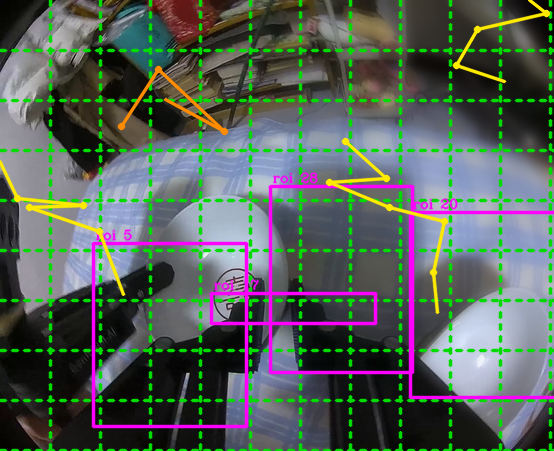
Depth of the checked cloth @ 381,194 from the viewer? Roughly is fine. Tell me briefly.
Depth: 14 centimeters.
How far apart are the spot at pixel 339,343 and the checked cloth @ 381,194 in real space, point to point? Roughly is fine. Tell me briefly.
roughly 12 centimeters
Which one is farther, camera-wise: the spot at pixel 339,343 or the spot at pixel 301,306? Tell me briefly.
The spot at pixel 301,306 is further.
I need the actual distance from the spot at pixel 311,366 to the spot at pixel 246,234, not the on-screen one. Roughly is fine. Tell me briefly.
~10 centimeters
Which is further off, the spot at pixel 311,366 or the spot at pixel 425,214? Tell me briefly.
The spot at pixel 425,214, it's more distant.
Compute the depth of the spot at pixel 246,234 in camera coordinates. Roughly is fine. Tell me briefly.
Approximately 14 centimeters.
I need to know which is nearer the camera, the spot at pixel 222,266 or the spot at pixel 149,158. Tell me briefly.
The nearer one is the spot at pixel 222,266.
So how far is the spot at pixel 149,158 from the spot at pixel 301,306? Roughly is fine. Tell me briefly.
Straight line: 30 centimeters.
